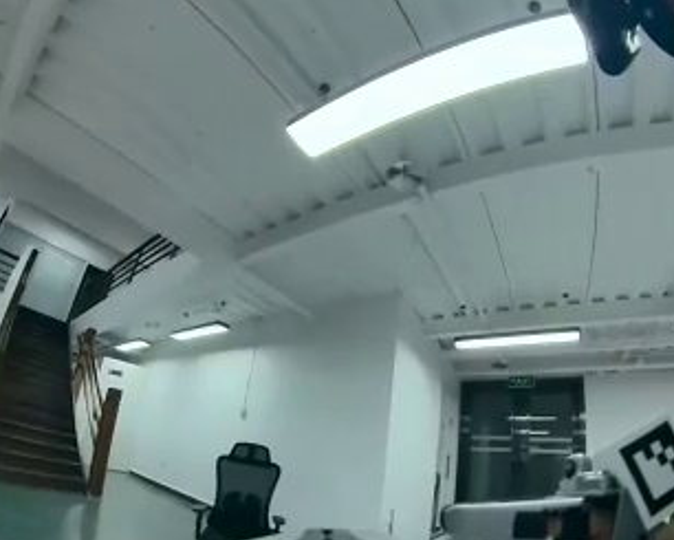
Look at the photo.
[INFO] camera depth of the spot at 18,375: 3.633 meters.
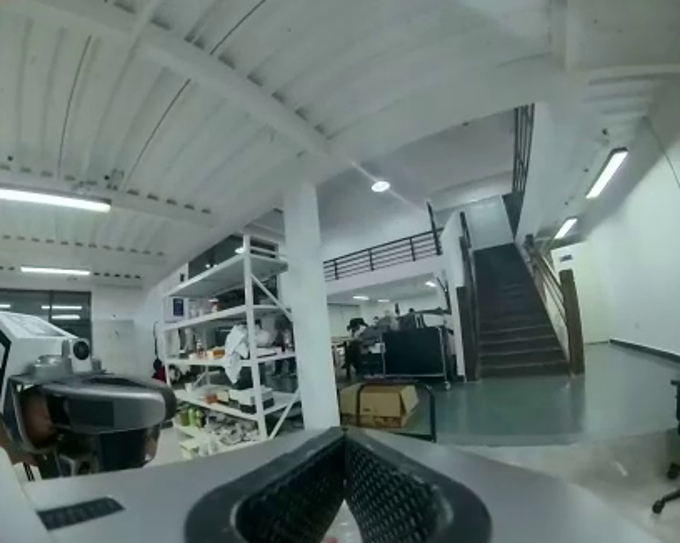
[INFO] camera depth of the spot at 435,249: 7.873 meters.
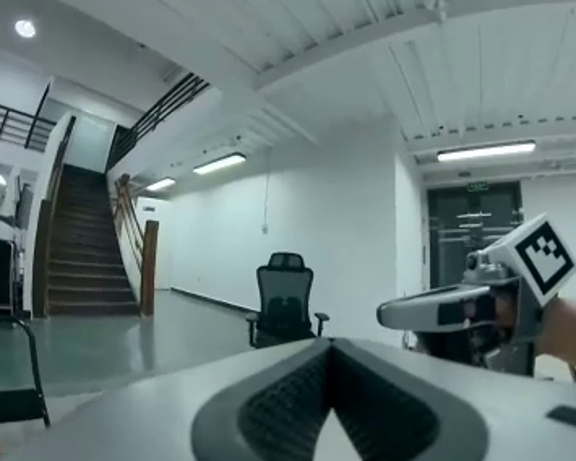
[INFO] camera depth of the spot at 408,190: 2.966 meters.
